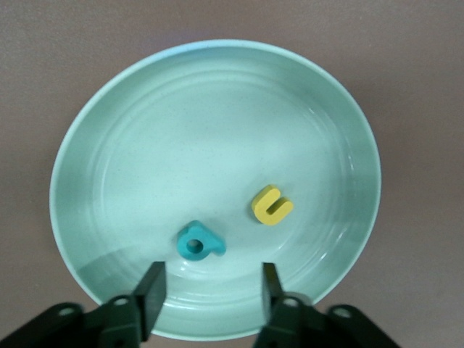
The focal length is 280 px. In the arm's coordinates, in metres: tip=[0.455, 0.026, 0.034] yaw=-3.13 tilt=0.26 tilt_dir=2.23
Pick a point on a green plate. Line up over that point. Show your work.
Green plate: pixel (101, 145)
Where the gripper would land: (210, 248)
Gap right in the picture ≈ -0.059 m
Gap up in the picture ≈ 0.075 m
Picture right, in the arm's axes = (cos(yaw), sin(yaw)) = (cos(-3.13), sin(-3.13)) = (-1.000, -0.012)
Picture up, in the arm's axes = (-sin(yaw), cos(yaw)) = (0.012, -1.000)
Move = gap right · picture right + gap up · picture up = -0.059 · (-1.000, -0.012) + 0.075 · (0.012, -1.000) = (0.060, -0.074) m
Target = tip + move = (0.455, 0.026) + (0.060, -0.074) = (0.515, -0.048) m
Distance to move = √(0.060² + (-0.074)²) = 0.095 m
Already lined up (within 0.02 m)? 0.095 ≥ 0.02, so no
